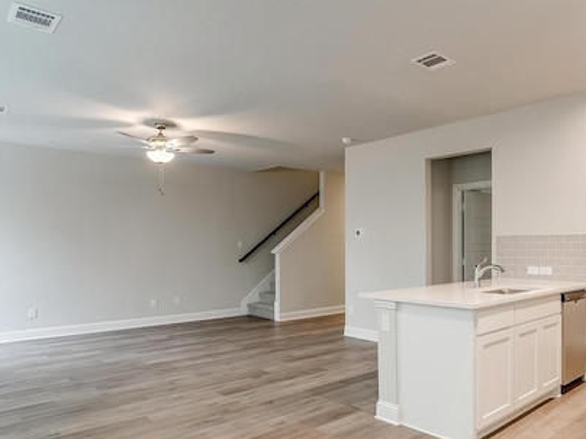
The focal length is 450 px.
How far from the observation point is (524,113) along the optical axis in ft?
14.6

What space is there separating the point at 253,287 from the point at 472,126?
5.45 meters

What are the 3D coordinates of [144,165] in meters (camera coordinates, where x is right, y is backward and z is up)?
(-2.42, -7.92, 0.87)

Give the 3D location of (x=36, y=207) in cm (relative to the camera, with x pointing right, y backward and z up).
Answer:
(-367, -707, 14)

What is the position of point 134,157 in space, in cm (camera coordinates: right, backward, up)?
(-250, -767, 98)

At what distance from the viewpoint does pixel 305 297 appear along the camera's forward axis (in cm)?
832

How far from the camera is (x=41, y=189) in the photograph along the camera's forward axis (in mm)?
7115

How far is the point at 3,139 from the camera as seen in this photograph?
6757 mm

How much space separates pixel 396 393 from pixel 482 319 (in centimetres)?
88

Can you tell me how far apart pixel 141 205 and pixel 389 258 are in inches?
171

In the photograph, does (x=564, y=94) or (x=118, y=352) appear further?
(x=118, y=352)

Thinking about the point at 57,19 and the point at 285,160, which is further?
the point at 285,160

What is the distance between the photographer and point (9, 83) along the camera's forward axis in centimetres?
435

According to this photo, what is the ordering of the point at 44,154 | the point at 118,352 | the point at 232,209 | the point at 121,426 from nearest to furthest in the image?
the point at 121,426 → the point at 118,352 → the point at 44,154 → the point at 232,209

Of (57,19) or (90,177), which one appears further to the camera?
(90,177)

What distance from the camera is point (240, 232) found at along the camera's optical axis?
8.86 metres

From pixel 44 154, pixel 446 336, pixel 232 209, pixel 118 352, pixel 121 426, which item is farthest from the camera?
pixel 232 209

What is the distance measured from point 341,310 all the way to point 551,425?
19.3ft

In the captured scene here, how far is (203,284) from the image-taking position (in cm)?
839

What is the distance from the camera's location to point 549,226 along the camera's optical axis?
164 inches

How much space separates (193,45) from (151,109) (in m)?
1.69

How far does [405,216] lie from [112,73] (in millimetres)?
3634

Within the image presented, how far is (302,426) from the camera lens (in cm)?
316
